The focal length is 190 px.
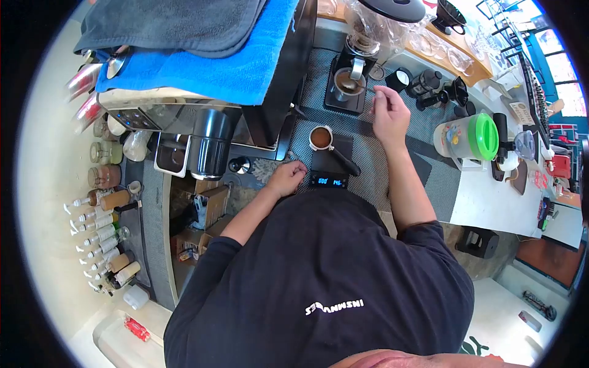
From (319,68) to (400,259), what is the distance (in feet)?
2.079

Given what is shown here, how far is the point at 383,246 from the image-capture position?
0.857 feet

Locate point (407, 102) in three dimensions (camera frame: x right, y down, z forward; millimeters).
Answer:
(392, -310, 613)

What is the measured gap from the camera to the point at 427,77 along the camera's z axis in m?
0.464

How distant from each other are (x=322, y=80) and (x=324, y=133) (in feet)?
0.732

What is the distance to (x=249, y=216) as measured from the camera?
18.62 inches

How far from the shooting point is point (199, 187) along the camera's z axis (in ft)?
3.307

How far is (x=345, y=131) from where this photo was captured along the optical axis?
0.599 meters

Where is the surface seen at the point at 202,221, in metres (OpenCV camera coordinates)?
(-0.709, 0.267, 1.116)

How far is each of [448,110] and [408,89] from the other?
0.770 feet

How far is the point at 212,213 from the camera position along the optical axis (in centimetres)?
115.4

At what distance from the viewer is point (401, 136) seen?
36.6 cm

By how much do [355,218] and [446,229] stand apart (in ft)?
6.767

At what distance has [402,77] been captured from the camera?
0.521 meters

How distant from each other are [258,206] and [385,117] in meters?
0.388

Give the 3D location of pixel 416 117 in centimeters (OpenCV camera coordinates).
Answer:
(43.3, -25.6, 62.3)

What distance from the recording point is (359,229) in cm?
32.3

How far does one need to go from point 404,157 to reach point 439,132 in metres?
0.417
